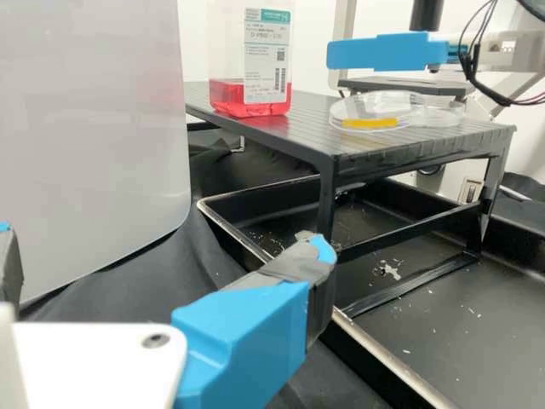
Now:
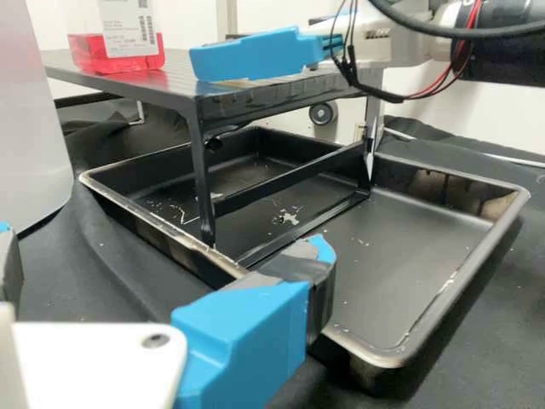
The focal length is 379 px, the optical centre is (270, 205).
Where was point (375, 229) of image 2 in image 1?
[487, 299]
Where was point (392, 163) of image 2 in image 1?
[509, 227]
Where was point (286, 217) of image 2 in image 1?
[387, 270]
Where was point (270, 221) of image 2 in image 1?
[371, 272]
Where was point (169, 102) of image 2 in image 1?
[305, 155]
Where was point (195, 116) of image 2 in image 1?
[331, 172]
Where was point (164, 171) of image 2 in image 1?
[267, 205]
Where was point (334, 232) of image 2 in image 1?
[439, 294]
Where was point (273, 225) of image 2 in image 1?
[374, 276]
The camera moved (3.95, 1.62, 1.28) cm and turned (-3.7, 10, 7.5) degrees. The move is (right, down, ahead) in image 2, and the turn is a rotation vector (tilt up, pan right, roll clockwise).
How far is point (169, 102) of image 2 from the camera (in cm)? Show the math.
Same point in image 1: (305, 155)
Lens distortion: small
Without the rotation = (305, 155) rotated by (3.7, -10, -7.5) degrees = (230, 130)
Parallax in x = 230 - 169 = 61 px
Pixels from centre = 230 - 270 = -40 px
Depth = (focal length × move right - pixels from centre × move ahead) / parallax = (379 × 3.95 - (-40) × 1.28) / 61 = (1497.05 - (-51.2)) / 61 = 1548.25 / 61 = 25.4 cm
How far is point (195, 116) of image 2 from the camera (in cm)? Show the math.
Same point in image 1: (331, 172)
Lens distortion: small
Without the rotation = (331, 172) rotated by (3.7, -10, -7.5) degrees = (258, 144)
Parallax in x = 258 - 195 = 63 px
Pixels from centre = 258 - 270 = -12 px
Depth = (focal length × move right - pixels from centre × move ahead) / parallax = (379 × 3.95 - (-12) × 1.28) / 63 = (1497.05 - (-15.36)) / 63 = 1512.41 / 63 = 24.0 cm
